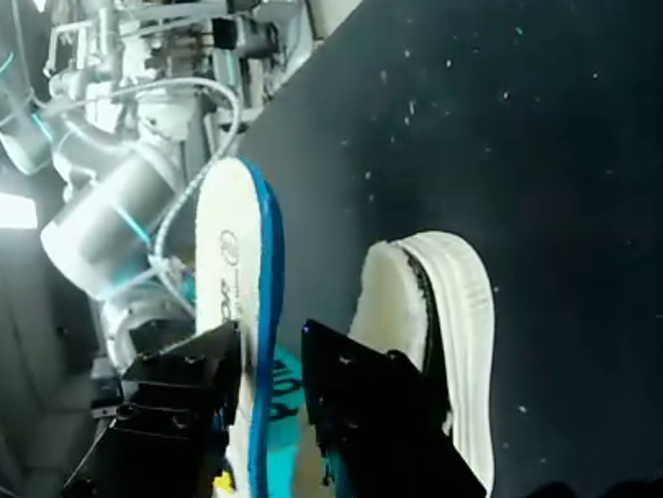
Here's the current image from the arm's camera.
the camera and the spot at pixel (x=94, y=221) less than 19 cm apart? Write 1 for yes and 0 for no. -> 0
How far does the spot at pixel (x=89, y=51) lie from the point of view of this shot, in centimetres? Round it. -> The camera is 124 cm from the spot at pixel (x=89, y=51).
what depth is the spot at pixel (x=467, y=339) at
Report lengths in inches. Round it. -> The depth is 7 in.
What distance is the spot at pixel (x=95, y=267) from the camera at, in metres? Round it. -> Somewhere near 0.30 m.
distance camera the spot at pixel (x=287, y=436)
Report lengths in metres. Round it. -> Looks like 0.34 m.
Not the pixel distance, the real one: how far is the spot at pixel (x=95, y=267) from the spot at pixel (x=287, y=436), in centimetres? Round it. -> Approximately 27 cm.
